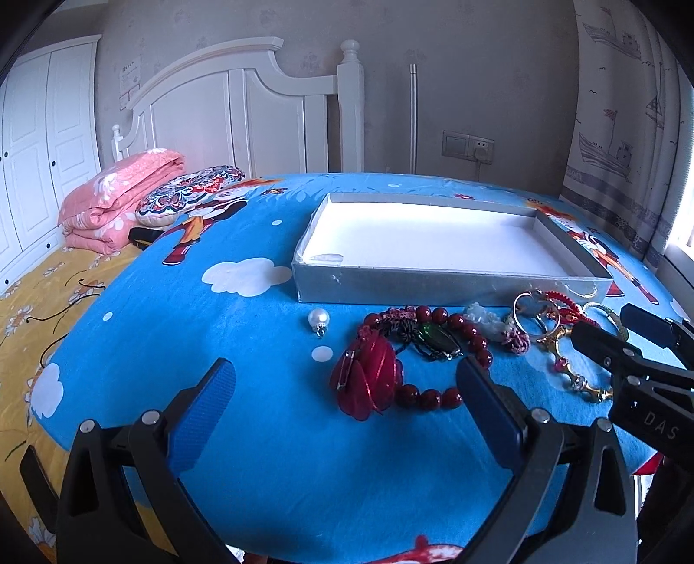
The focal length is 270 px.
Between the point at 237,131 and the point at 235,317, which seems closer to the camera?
the point at 235,317

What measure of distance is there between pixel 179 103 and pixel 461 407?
1.388 m

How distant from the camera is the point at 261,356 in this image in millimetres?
155

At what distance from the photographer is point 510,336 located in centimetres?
14.5

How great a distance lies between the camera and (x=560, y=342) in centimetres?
14.8

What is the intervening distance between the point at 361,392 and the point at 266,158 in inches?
39.08

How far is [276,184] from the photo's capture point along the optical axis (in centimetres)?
45.5

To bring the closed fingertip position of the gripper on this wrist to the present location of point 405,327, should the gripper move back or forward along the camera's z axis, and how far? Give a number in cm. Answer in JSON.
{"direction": "forward", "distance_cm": 2.8}

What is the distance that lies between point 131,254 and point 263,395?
85.8cm

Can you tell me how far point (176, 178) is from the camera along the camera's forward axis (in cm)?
73.0

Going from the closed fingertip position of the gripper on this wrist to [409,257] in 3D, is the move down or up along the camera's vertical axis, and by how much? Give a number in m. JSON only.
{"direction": "up", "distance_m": 0.061}

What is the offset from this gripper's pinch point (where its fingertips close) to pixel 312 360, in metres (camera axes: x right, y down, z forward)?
(-0.019, 0.009, 0.022)

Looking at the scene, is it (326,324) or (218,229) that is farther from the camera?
(218,229)

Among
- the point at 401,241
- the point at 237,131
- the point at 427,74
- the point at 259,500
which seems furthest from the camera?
the point at 237,131

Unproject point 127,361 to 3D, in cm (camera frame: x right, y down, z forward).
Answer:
(-16.0, 5.5, 14.1)

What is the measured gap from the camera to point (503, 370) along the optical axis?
13.7 cm

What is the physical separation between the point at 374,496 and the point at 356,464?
0.018 meters

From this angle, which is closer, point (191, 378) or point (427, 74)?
point (191, 378)

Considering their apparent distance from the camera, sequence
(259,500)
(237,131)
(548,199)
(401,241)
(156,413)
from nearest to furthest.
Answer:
(156,413), (259,500), (401,241), (548,199), (237,131)

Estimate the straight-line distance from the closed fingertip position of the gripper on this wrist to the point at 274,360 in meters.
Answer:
0.049

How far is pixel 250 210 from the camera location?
0.362m

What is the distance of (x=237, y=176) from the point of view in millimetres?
707

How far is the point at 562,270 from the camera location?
0.221 metres

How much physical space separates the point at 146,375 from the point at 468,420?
0.646 ft

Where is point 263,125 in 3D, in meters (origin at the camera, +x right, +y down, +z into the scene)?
(-0.304, -0.588, 0.821)

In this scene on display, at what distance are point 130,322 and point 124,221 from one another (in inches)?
33.71

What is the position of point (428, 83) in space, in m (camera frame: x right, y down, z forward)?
(0.263, -0.647, 0.645)
